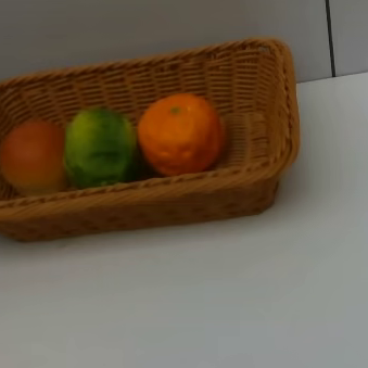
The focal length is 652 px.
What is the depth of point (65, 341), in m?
0.486
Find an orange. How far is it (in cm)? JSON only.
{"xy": [179, 134], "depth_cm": 53.6}
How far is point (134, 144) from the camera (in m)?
0.538
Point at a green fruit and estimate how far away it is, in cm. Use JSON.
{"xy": [99, 146], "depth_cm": 52.0}
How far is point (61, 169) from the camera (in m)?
0.550
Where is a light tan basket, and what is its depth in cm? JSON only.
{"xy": [146, 201], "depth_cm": 49.1}
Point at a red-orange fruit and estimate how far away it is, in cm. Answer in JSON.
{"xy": [32, 154], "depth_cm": 54.2}
